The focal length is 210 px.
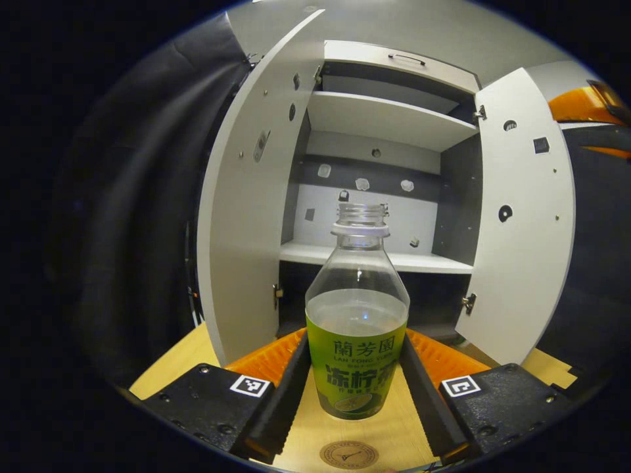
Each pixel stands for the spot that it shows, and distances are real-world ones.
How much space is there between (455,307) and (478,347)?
14.6cm

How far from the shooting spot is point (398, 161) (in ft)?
2.088

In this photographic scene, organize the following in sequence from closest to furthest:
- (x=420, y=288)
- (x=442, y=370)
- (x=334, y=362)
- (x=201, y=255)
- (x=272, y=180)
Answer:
(x=442, y=370) < (x=334, y=362) < (x=201, y=255) < (x=272, y=180) < (x=420, y=288)

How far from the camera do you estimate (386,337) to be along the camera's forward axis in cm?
9.2

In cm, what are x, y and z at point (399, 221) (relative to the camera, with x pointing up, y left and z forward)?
(5.7, -27.5, 64.8)

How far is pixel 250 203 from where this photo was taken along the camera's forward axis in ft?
0.786

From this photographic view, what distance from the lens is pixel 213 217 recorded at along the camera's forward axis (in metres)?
0.161

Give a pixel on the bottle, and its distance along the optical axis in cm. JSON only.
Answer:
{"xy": [357, 328], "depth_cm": 9.2}

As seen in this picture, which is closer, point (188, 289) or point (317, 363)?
point (317, 363)

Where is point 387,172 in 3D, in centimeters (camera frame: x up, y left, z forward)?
(24.5, -23.2, 64.0)

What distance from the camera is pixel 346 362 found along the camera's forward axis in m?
0.093

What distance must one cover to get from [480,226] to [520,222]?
138 millimetres

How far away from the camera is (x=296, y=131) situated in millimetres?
376

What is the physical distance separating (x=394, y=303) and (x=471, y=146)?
60.7 centimetres

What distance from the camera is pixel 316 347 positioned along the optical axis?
0.104 metres

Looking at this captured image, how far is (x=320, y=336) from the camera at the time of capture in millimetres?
100

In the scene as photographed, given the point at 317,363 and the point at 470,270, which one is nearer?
the point at 317,363

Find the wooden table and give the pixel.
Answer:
[357,430]

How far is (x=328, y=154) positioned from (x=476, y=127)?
474 millimetres
